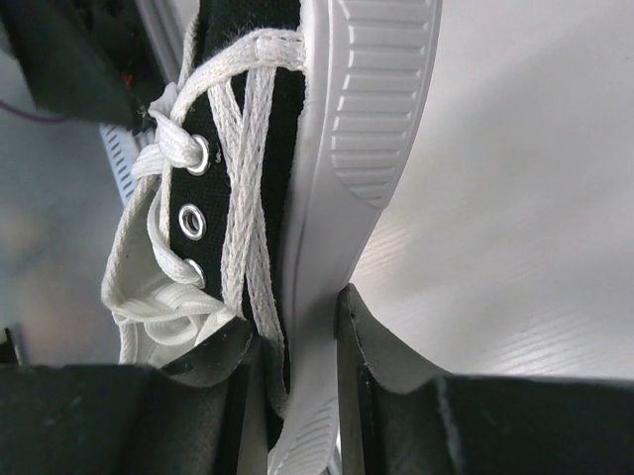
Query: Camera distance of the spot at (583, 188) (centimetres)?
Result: roughly 26.5 centimetres
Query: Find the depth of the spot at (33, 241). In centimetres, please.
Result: roughly 56.3 centimetres
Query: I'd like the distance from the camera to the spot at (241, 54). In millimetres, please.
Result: roughly 83 millimetres
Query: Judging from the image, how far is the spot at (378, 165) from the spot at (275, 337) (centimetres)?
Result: roughly 5.5 centimetres
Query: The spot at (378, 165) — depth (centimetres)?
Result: roughly 10.0 centimetres
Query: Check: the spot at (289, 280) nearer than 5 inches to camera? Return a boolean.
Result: true
